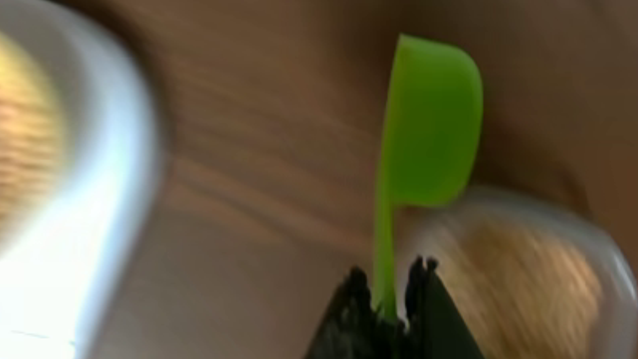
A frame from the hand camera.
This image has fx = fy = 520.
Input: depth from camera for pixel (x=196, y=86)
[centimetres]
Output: around 32.4cm
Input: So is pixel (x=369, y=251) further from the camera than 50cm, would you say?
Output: nope
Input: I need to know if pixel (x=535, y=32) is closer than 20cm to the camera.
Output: nope
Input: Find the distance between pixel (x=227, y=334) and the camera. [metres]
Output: around 0.331m
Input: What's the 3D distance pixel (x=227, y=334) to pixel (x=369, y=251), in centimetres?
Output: around 10.3cm
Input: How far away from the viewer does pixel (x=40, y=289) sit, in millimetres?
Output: around 285mm
